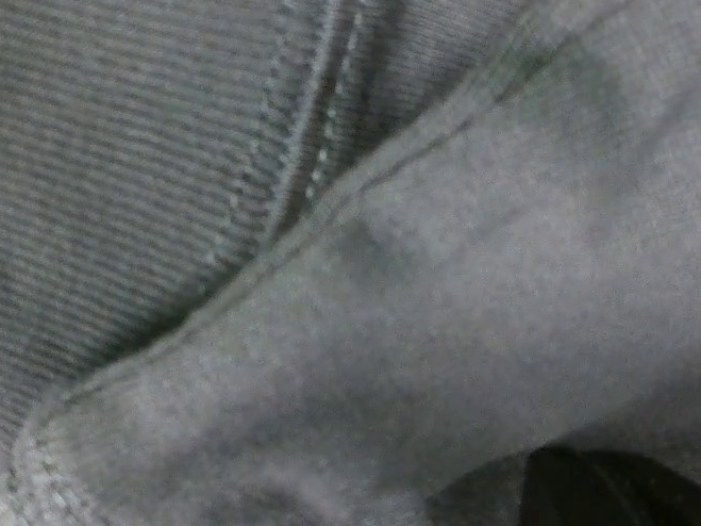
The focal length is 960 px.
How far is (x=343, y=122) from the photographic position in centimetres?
9.3

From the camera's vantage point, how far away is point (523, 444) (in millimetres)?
106

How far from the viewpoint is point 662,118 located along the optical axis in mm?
94

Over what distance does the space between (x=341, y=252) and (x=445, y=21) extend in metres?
0.024

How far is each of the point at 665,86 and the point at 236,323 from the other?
46 millimetres

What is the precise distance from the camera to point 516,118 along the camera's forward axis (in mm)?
93

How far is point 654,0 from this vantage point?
93mm

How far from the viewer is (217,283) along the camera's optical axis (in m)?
0.096

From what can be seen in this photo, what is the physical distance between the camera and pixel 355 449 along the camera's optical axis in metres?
0.101

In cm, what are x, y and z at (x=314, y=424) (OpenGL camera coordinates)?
(-0.4, -1.6, -9.8)

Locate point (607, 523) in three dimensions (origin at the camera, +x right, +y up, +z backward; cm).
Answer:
(2.3, -2.3, -9.0)

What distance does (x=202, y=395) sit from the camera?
0.093 metres

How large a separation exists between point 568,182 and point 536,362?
0.019 meters

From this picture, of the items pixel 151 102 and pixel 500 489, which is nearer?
pixel 151 102

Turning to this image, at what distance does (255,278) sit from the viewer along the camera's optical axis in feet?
0.309

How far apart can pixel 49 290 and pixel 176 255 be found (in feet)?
0.043

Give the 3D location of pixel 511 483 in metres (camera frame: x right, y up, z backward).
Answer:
(0.018, -0.025, -0.110)

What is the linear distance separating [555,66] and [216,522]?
0.056m

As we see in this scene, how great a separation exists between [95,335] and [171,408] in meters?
0.011
